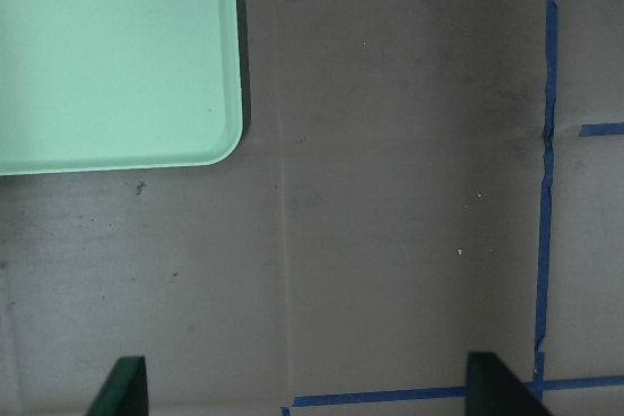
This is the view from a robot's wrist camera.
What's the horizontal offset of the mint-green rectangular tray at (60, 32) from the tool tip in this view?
Left 17.9 centimeters.
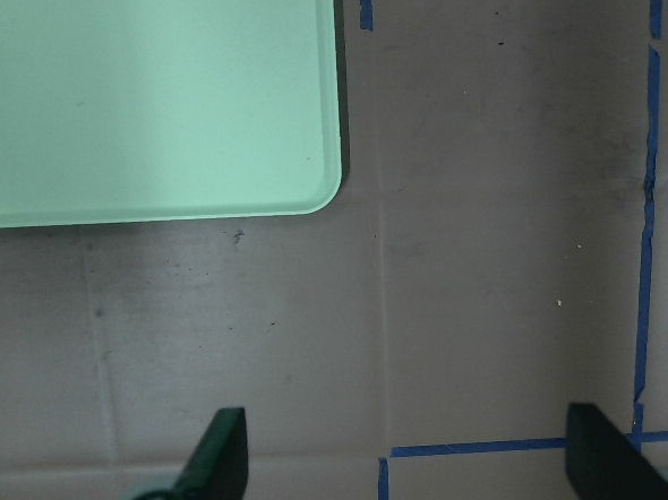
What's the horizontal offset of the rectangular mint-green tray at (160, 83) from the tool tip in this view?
Left 17.8 centimeters.
